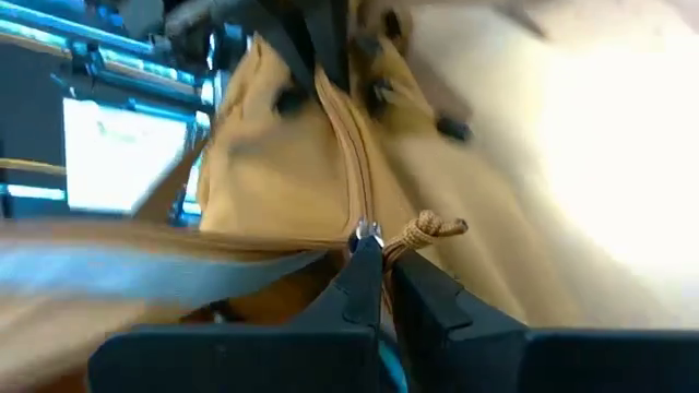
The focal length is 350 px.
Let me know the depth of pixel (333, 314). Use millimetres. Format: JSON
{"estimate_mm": 62}

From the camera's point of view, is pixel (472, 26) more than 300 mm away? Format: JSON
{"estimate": false}

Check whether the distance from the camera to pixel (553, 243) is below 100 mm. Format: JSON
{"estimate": false}

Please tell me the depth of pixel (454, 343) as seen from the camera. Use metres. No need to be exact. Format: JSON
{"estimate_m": 0.06}

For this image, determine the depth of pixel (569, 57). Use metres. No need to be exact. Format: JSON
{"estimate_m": 0.17}

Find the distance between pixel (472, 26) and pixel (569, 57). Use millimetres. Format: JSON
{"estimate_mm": 76}

